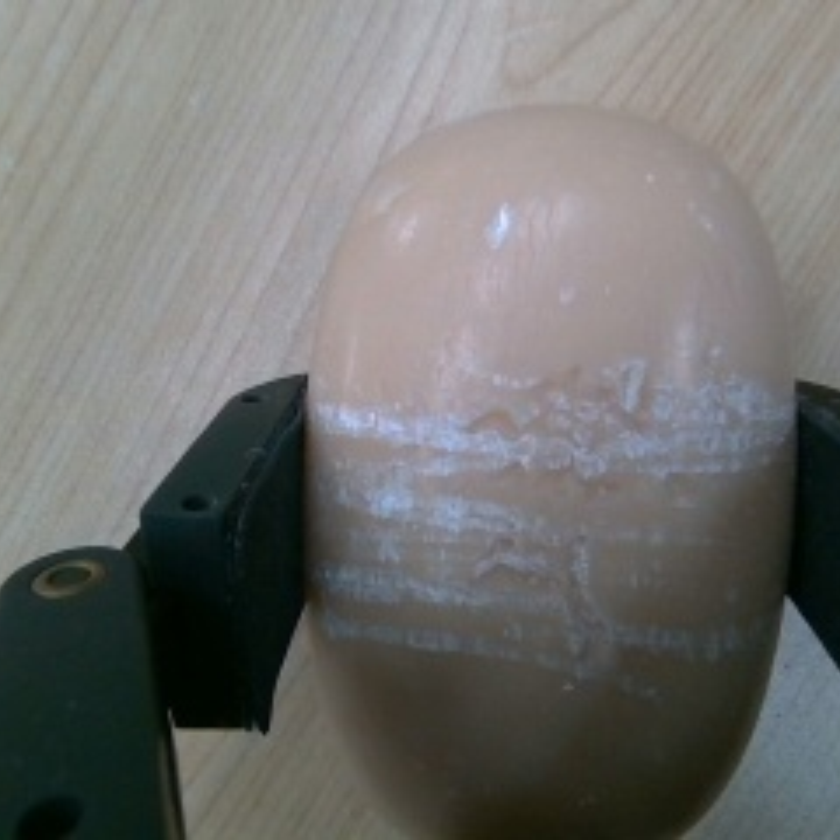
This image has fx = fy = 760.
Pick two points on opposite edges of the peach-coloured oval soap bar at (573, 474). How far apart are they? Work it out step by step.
True span: about 5.1 cm
Opposite edges: (309, 474), (792, 474)
Span in the image = 792 - 309 = 483 px
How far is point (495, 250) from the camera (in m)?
0.076
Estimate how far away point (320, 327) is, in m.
0.084
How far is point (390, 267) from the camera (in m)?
0.079
